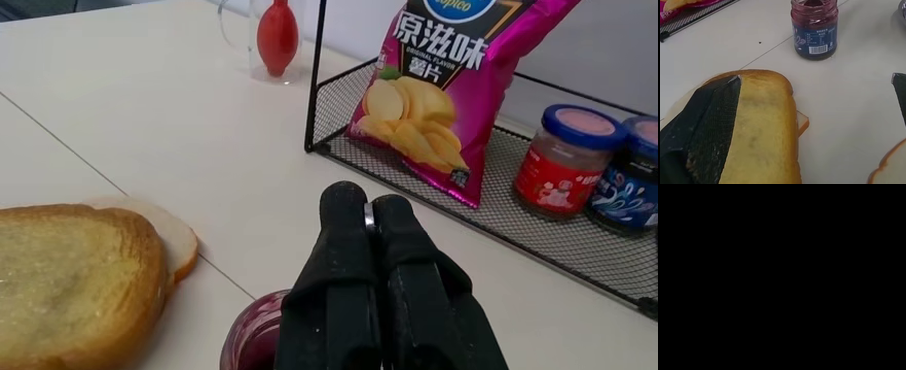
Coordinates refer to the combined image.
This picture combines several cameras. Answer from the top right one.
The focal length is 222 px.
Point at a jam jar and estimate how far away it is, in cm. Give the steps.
Position in the image: (814, 23)
Endpoints: (792, 23), (837, 23)
Size in pixels = 837 − 792 = 45 px
Real size ≈ 5.3 cm
Distance from the camera = focal length × real size / size in pixels = 222 × 5.3 / 45 = 26.1 cm
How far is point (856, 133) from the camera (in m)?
0.212
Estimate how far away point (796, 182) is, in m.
0.161
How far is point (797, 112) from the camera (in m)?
0.221
